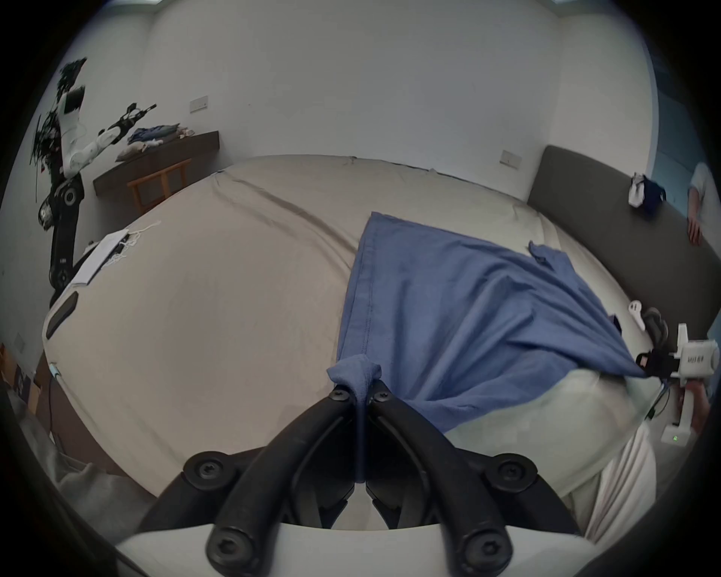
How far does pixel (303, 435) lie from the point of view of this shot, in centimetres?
6 cm
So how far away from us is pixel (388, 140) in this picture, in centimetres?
109 cm
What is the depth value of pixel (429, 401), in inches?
7 in
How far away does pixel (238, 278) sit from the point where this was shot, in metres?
0.28 m
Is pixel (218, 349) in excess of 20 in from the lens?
no
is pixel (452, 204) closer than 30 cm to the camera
no
